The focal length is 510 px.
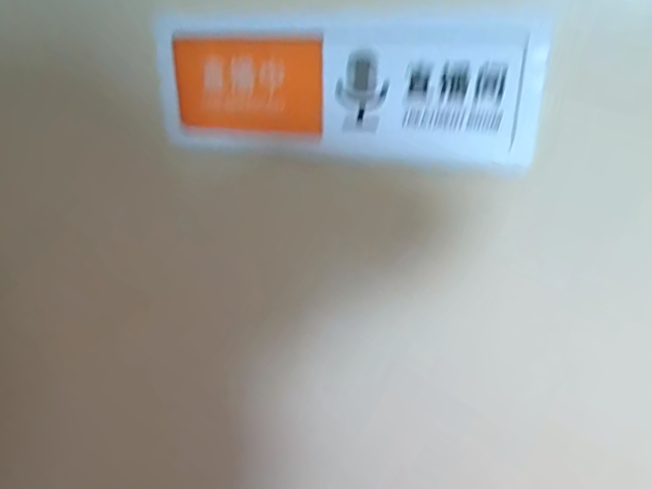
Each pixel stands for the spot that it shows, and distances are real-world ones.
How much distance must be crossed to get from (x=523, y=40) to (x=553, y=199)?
14.7cm

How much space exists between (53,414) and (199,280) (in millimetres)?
195

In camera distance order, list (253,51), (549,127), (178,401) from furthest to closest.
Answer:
(178,401) → (549,127) → (253,51)

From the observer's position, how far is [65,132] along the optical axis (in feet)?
0.86

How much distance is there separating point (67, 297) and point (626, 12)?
1.450ft

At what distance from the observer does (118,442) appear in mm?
594

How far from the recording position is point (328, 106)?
0.26m

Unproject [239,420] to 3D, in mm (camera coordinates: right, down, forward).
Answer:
(-120, 245, 705)

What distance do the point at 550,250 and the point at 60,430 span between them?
510mm

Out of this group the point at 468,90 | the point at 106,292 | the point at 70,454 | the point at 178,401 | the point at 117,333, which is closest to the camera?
the point at 468,90

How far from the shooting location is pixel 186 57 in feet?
0.90

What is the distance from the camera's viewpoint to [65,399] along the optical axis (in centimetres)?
51.0

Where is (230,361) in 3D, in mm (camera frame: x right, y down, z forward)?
(-124, 151, 657)

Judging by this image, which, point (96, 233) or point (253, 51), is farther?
point (96, 233)

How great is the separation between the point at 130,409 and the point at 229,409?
143 millimetres

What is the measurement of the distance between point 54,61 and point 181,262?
32.5cm

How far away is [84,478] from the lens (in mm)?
587

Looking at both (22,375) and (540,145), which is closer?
(540,145)

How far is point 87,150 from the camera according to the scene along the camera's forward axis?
0.30 metres

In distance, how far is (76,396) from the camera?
518mm

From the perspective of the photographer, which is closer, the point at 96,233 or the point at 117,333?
the point at 96,233

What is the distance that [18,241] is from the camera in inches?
11.50

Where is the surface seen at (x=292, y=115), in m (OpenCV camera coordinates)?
(-0.018, -0.069, 0.269)
